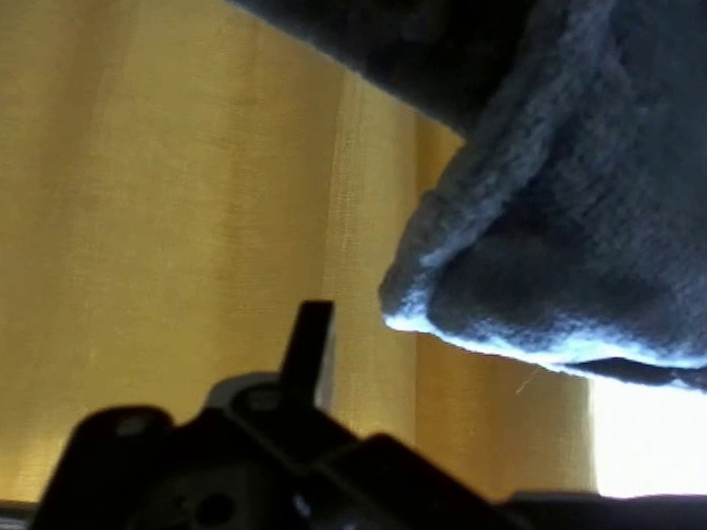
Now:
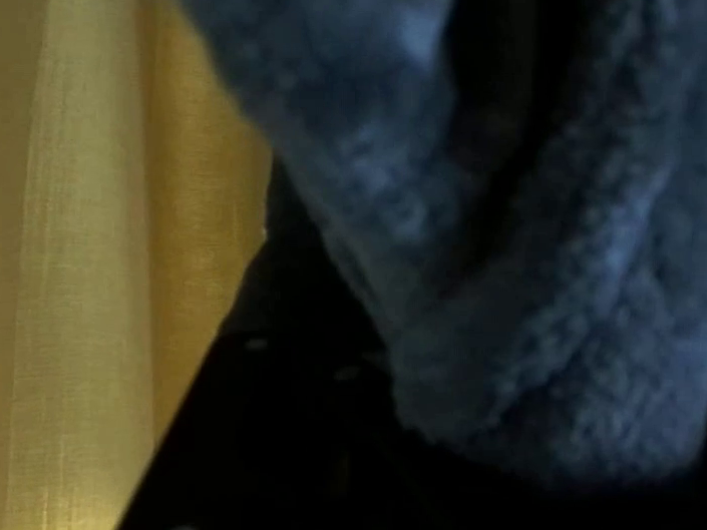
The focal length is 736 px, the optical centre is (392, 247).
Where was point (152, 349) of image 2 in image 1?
hidden
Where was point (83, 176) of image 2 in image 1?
[371, 174]
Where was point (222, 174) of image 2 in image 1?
hidden
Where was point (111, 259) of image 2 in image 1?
[389, 241]
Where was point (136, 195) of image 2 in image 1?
[409, 189]
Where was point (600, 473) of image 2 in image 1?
on the gripper
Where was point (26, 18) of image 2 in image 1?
hidden
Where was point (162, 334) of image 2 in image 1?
hidden
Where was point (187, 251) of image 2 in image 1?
hidden
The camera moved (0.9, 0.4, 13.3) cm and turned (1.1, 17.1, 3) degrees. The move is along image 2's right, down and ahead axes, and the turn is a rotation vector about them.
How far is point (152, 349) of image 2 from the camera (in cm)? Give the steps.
Match in image 1: hidden, so can't triangulate
Depth ≈ 74.6 cm
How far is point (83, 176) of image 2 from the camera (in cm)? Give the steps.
Match in image 1: (371, 174)
Lens distortion: small
Without the rotation = (371, 174) rotated by (-1.1, -17.1, -3) degrees = (139, 192)
Parallax in x = 139 - 83 = 56 px
Pixels from centre = 139 - 392 = -253 px
Depth = (focal length * move right - pixels from centre * move ahead) / parallax = (736 * 0.9 - (-253) * 13.3) / 56 = (662.4 - (-3364.9)) / 56 = 4027.3 / 56 = 71.9 cm
